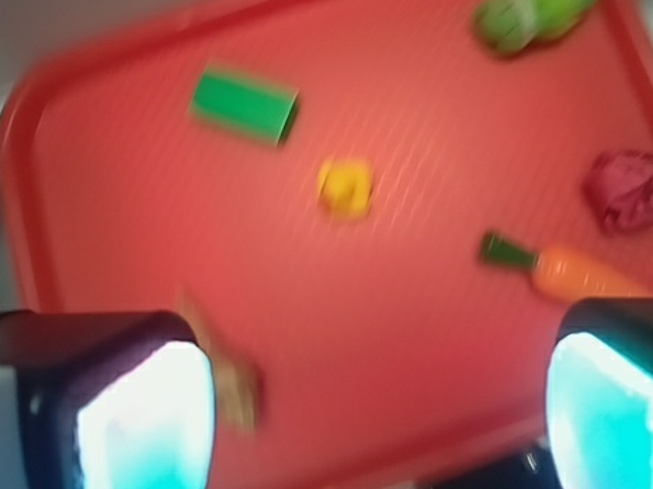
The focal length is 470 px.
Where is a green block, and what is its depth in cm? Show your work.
Pixel: (253, 106)
Edge pixels: (237, 128), (251, 79)
Size in the image = √((251 - 237)² + (128 - 79)²) = 51 px
Actual size ≈ 3.2 cm
Depth = focal length · actual size / size in the image = 470 · 3.2 / 51 = 29.5 cm
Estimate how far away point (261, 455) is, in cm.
26.6
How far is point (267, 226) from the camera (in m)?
0.29
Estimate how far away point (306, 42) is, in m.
0.30
